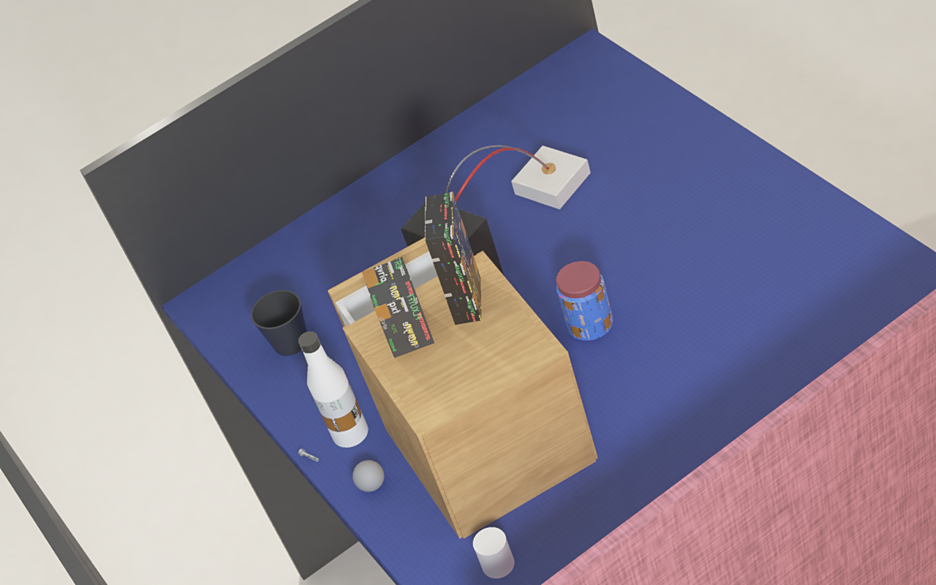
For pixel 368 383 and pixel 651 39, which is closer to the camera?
pixel 368 383

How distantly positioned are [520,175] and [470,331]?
0.595m

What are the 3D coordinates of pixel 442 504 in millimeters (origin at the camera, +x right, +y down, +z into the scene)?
(-37, 314, 2428)

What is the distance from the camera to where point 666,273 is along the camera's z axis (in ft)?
8.936

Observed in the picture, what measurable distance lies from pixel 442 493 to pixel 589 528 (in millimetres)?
227

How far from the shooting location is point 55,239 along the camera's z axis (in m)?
4.575

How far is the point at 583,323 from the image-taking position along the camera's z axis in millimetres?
2626

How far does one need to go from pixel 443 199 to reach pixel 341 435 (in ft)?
1.580

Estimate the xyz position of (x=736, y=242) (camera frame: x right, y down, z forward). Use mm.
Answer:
(448, -83, 2736)

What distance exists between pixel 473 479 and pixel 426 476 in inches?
3.37

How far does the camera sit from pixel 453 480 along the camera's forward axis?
7.746 ft

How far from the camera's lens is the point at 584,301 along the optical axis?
2589 millimetres

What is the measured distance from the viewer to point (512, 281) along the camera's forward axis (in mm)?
2793

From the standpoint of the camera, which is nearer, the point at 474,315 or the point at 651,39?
the point at 474,315

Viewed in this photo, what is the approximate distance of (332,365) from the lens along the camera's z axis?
2524mm

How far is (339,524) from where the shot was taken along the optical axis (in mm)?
3551

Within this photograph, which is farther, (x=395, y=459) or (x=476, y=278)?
(x=395, y=459)
